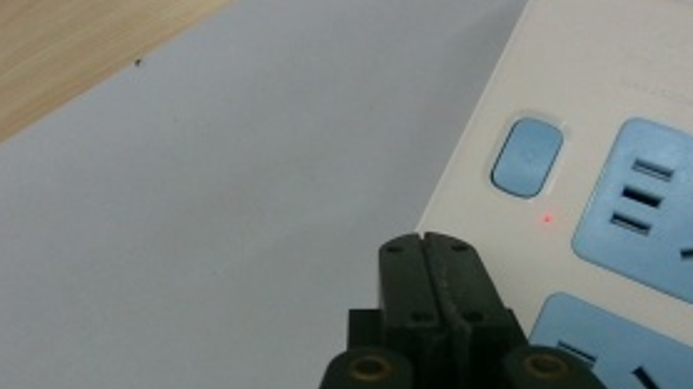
Input: If the hand sits mid-frame, which side of it, right or left, has less room to spare because of the blue switch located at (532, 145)?
[1] left
[2] right
Output: [2]
Input: Is the left half of the image free of the power strip?
[1] yes
[2] no
Output: [1]
Input: If the photo were rotated 180 degrees, which side would the power strip end up on, right or left?
[1] left
[2] right
Output: [1]
Input: Which way should the camera pan to push the blue switch further from the centre of the view, left or right?
[1] left
[2] right
Output: [1]
